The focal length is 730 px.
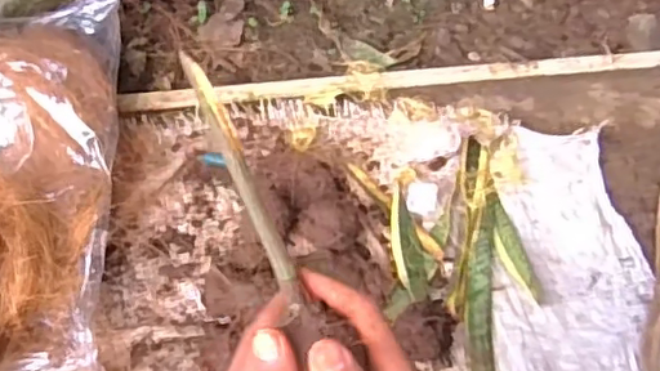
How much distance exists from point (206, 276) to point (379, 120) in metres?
0.295

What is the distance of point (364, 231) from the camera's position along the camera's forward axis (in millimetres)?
847

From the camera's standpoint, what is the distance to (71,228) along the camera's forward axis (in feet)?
2.337

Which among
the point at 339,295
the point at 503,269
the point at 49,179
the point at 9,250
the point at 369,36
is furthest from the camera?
the point at 369,36

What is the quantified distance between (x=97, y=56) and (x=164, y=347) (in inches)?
13.73

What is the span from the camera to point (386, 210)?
2.825ft

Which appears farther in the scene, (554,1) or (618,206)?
(554,1)

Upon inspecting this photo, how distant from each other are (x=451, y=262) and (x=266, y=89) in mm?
302

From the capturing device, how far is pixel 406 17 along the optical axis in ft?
3.239

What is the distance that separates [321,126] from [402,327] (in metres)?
0.270

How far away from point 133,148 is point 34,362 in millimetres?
274

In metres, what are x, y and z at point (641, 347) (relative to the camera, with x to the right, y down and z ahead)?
(0.317, 0.168, 0.809)

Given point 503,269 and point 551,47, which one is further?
point 551,47

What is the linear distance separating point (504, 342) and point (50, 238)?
19.08 inches

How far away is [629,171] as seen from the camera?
935 millimetres

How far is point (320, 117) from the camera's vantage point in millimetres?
903

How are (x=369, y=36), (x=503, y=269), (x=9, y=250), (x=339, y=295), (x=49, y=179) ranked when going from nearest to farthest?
(x=339, y=295)
(x=9, y=250)
(x=49, y=179)
(x=503, y=269)
(x=369, y=36)

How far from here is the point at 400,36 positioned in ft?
3.166

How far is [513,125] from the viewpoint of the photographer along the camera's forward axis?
92.5cm

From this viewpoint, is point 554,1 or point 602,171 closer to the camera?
point 602,171

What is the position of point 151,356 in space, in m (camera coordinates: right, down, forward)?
(-0.185, 0.177, 0.737)

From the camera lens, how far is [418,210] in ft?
2.828

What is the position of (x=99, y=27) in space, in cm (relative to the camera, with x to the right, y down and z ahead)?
(-28.5, -19.6, 87.9)
